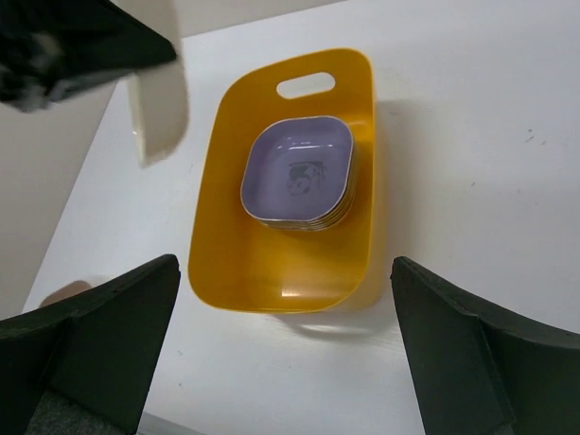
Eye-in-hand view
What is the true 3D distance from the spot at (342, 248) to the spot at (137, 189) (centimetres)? 41.2 cm.
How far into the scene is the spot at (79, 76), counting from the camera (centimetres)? 19.3 cm.
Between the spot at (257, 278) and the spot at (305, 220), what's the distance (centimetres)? 12.2 cm.
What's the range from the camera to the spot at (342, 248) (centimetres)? 46.4 cm.
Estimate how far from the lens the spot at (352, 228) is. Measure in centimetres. 46.8 cm.
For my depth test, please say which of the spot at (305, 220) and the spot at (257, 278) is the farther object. The spot at (257, 278).
